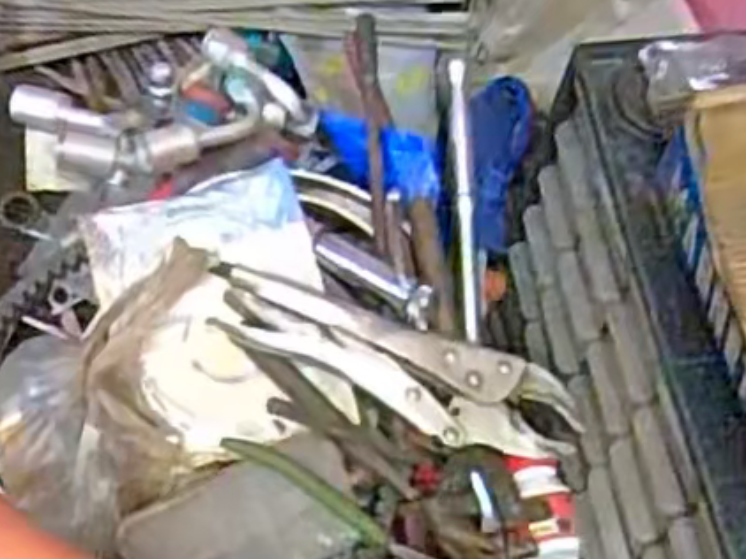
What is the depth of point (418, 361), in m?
0.598
